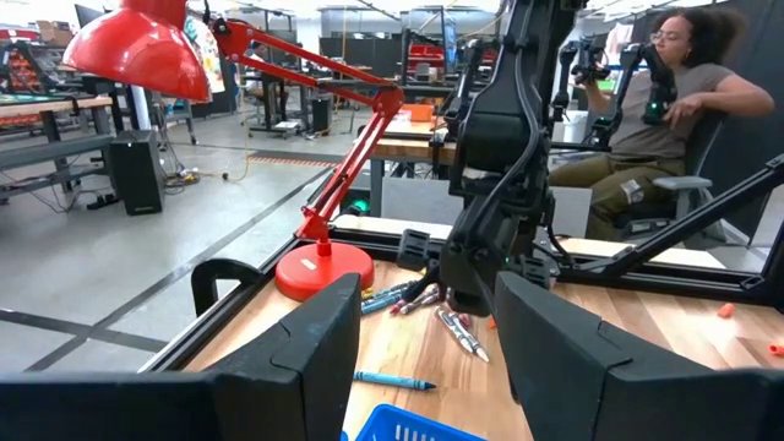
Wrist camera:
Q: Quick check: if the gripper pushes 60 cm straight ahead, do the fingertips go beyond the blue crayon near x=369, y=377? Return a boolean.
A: True
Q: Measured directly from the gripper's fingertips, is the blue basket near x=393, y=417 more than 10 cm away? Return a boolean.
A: True
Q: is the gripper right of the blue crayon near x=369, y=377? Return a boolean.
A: True
